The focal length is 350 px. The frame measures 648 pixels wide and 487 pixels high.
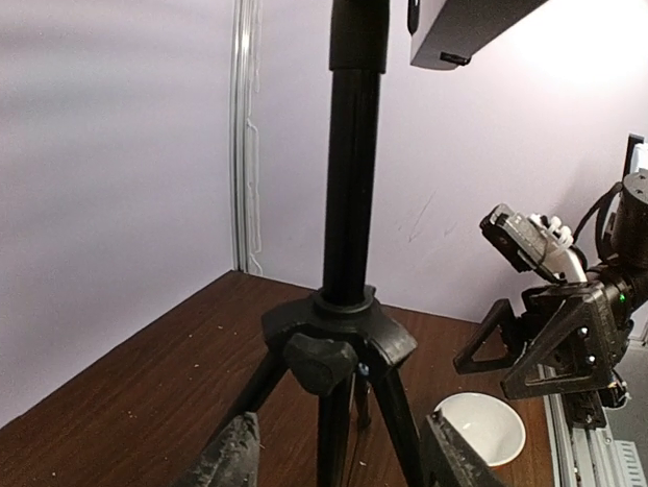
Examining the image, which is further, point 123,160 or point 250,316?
point 250,316

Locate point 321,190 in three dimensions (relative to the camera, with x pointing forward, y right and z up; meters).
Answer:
(0.767, -0.006, 0.117)

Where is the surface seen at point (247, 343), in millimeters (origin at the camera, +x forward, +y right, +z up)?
(574, -132, -170)

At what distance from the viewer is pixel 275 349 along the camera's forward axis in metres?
0.145

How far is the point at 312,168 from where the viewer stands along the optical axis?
2.496 ft

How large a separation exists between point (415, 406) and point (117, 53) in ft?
2.333

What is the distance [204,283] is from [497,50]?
0.783 metres

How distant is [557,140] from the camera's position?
540 millimetres

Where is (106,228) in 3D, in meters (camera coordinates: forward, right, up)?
(0.502, -0.358, 0.026)

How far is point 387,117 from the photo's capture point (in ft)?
2.172

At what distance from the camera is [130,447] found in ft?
1.123

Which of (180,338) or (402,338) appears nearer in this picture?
(402,338)

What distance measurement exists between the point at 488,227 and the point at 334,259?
162 millimetres

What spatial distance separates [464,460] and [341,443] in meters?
0.122

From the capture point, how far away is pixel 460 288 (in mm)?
704

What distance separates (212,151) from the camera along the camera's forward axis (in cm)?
72.9

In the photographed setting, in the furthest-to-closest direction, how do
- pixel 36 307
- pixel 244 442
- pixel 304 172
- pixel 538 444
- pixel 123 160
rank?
pixel 304 172 → pixel 123 160 → pixel 36 307 → pixel 538 444 → pixel 244 442

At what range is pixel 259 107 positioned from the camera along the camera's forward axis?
76.5cm

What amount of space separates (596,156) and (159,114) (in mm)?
823

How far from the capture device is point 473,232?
662 mm

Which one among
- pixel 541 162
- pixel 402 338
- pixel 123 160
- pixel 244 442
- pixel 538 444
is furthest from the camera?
pixel 541 162

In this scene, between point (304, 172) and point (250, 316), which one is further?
point (304, 172)

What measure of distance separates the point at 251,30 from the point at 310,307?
0.771m
